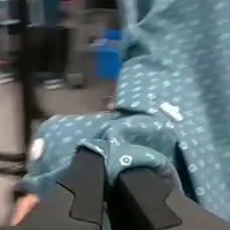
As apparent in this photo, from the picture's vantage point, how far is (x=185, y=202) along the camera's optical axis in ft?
0.233

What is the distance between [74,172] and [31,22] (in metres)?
0.645

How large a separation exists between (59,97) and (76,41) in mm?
480

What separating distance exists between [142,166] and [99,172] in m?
0.013

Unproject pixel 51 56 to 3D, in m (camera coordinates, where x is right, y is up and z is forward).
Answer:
(-0.555, 0.505, 2.780)

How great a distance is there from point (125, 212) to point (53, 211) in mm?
23

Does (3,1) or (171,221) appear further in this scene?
(3,1)

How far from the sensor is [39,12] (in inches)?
96.63

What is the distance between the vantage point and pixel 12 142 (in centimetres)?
215.0

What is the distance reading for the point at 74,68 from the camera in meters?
2.773

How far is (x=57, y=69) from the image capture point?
279.4 centimetres

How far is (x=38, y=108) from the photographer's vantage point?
2.529 feet

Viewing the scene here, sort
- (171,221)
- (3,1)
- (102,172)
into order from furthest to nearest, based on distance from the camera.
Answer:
1. (3,1)
2. (102,172)
3. (171,221)

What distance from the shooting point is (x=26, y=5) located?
0.643 metres

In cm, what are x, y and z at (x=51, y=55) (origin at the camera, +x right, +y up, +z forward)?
(-55.5, 51.3, 277.5)

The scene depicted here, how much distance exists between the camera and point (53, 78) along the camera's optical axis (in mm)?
2800

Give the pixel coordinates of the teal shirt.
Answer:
[194, 79]
